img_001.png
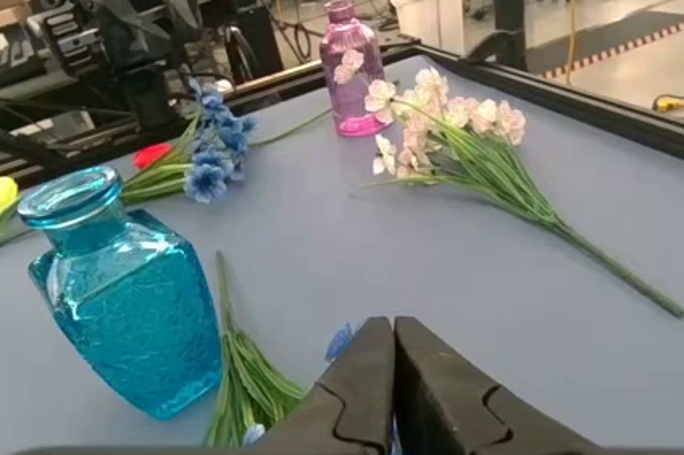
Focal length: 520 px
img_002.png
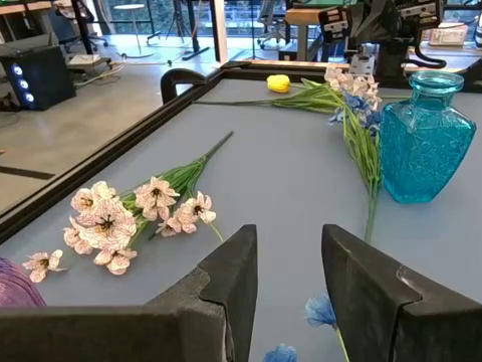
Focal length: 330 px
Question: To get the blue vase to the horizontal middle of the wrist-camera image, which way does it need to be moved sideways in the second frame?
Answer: Left.

